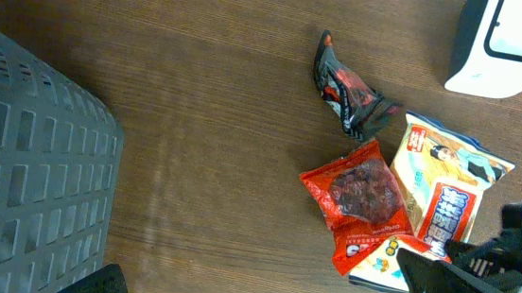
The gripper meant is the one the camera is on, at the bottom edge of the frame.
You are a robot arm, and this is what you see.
Question: I want to know the distance between the gripper fingertips and the red plastic packet seen at <352, 185>. Use centimeters. A rough figure will do.
Answer: 27

Question: Would lining up on the grey gridded bin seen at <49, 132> mean heading right?
Answer: no

Question: What is the depth gap between the gripper fingertips and the grey gridded bin, along the approach direction only (centimeters)? A rough figure will do.
Answer: 14

